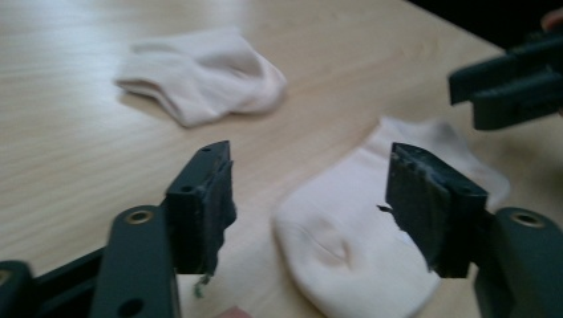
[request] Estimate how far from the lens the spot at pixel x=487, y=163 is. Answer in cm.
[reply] 23
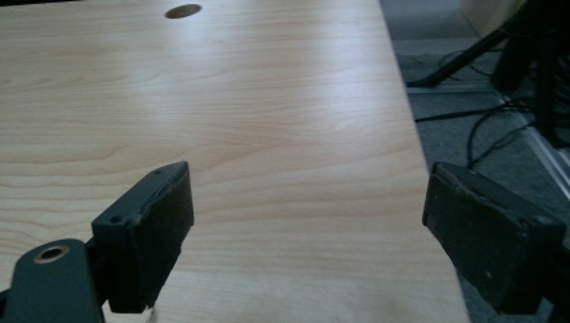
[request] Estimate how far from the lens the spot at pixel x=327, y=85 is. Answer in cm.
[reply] 23
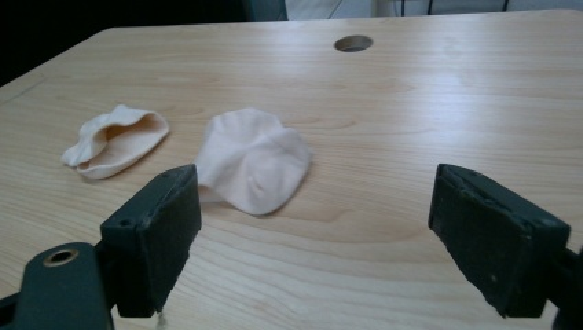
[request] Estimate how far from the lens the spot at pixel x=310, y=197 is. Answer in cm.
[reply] 22
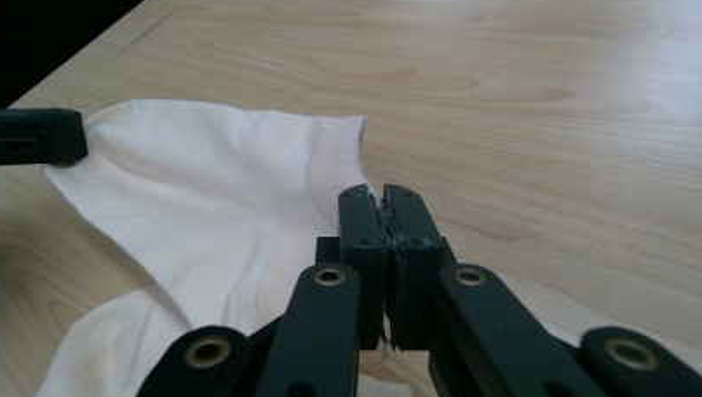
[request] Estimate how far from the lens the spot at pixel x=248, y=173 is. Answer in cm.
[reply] 17
